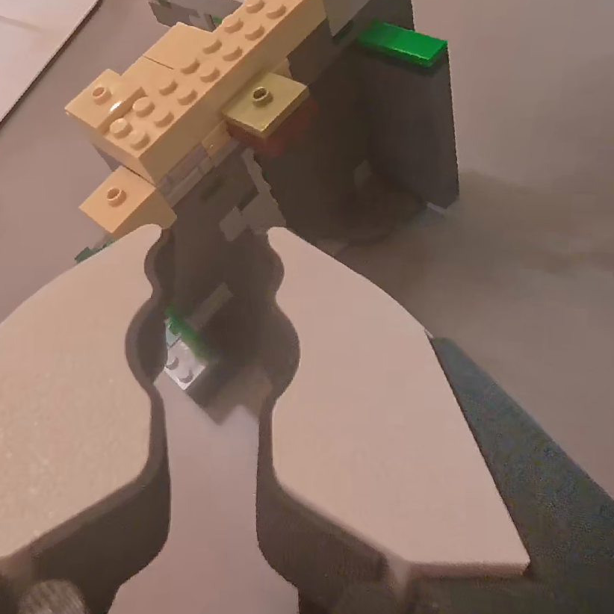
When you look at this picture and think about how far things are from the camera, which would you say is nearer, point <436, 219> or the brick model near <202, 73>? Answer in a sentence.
Between the brick model near <202, 73> and point <436, 219>, the nearer to the camera turns out to be the brick model near <202, 73>.

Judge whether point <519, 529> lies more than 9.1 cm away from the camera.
No.

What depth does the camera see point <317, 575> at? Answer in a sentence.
The distance between the lens and point <317, 575> is 7.4 cm.

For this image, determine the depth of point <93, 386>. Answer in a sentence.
From where the picture was taken, point <93, 386> is about 8.1 cm away.

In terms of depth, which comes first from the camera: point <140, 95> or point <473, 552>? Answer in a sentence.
Checking point <140, 95> against point <473, 552>, the one with less depth is point <473, 552>.

